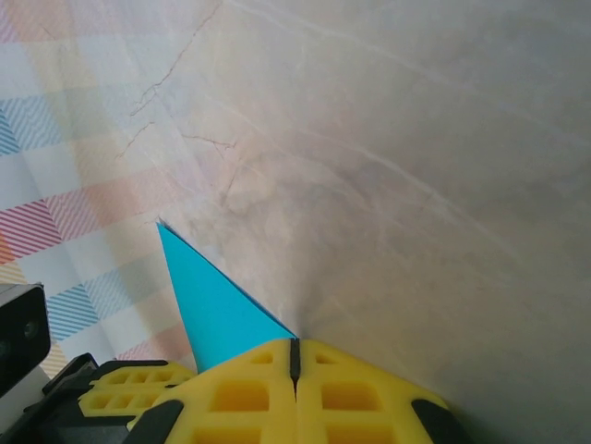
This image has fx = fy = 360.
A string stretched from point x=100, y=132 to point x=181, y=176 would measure 3.2 inches.
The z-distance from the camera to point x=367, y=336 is 2.8 inches.
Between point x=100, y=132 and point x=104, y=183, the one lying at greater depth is point x=104, y=183.
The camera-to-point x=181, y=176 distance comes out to 4.4 inches.
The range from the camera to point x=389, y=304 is 2.5 inches.
